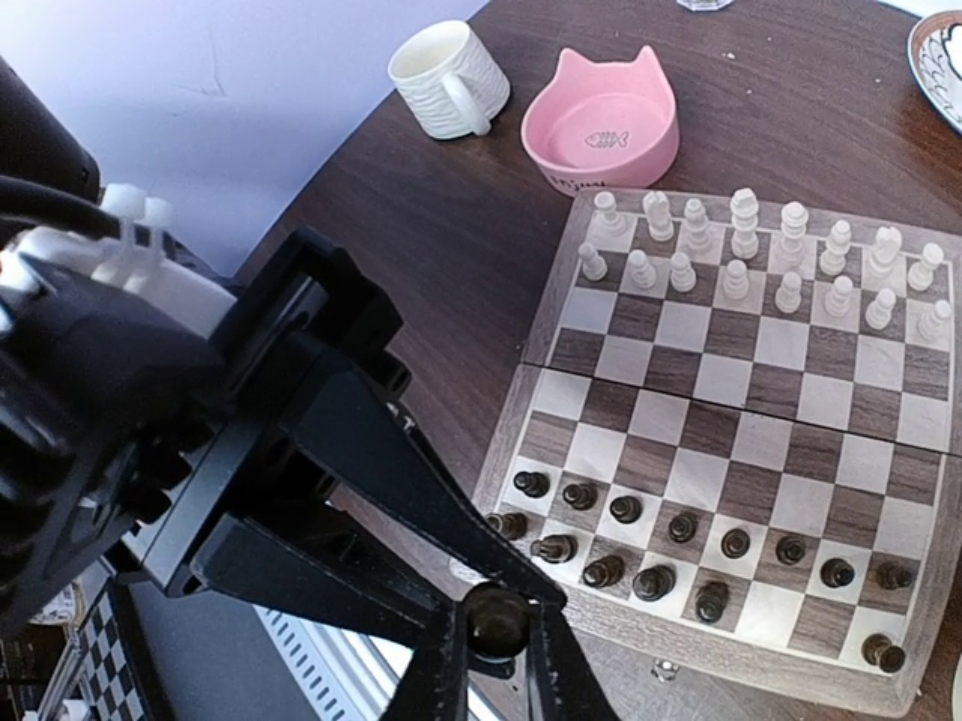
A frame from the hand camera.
If I want the fingers aimed exactly at the white mug at (448, 78), how do I shift them without going forward? Tell me briefly.
Correction is 38mm to the left and 149mm up.
From the fingertips, how would one move along the gripper's axes to arrive at the pink bowl at (598, 128)? Tell me briefly.
91mm to the right, 105mm up and 377mm forward, gripper frame.
